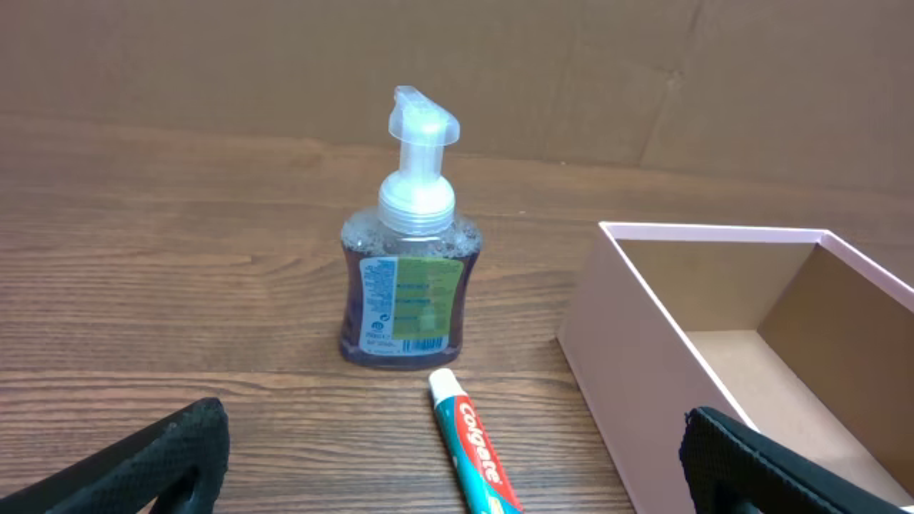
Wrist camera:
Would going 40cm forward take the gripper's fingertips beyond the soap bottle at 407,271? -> yes
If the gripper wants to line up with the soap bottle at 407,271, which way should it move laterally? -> left
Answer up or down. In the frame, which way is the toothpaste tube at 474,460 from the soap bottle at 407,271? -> down
